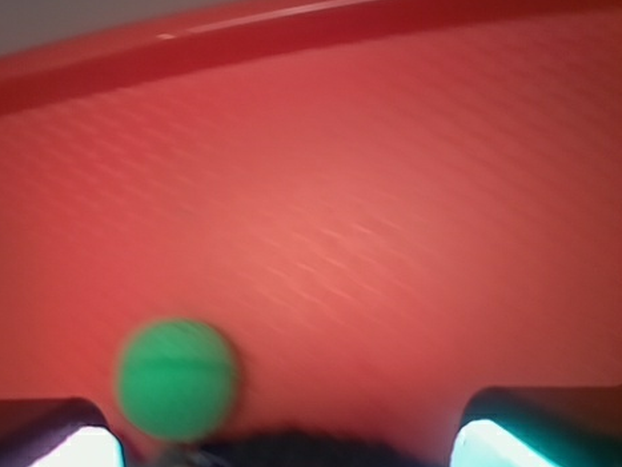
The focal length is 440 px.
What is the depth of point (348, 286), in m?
0.17
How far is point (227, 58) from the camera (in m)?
0.18
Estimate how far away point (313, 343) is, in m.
0.17
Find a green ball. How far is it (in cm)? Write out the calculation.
Location: (177, 364)
Opposite edges: (176, 320), (176, 440)
Size in the image = 440 - 320 = 120 px
Real size ≈ 3.8 cm
Distance = focal length × real size / size in the image = 440 × 3.8 / 120 = 13.9 cm
